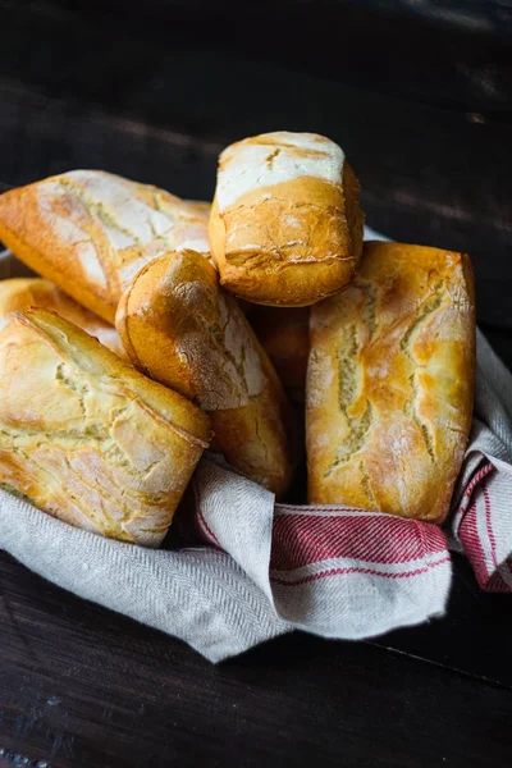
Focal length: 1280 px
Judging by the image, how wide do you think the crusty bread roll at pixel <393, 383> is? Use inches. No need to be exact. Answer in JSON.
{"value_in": 3}
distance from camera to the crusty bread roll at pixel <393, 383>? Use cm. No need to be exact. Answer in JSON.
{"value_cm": 63}
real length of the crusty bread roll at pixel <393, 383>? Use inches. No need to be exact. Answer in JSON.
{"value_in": 5}
